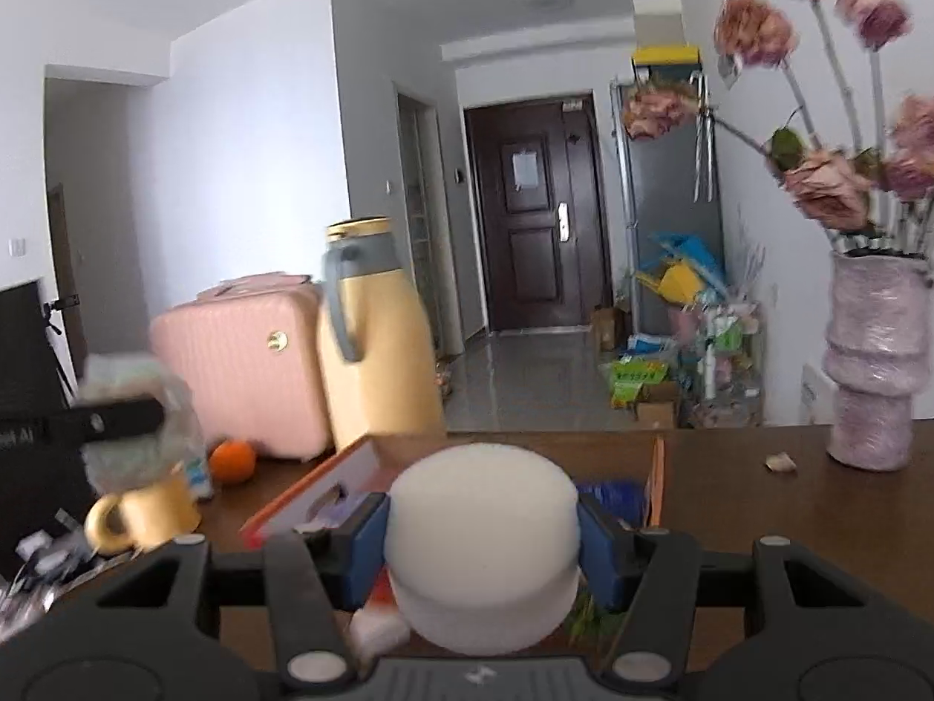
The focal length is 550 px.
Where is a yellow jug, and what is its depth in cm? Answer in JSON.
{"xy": [378, 344], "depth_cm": 60.7}
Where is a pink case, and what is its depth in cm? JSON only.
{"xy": [237, 359], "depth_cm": 70.4}
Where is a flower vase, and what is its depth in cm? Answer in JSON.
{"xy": [872, 367], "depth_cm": 47.7}
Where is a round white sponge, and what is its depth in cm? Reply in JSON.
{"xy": [482, 552], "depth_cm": 12.2}
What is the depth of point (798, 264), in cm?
145.7
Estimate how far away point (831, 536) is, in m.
0.42
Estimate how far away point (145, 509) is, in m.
0.51
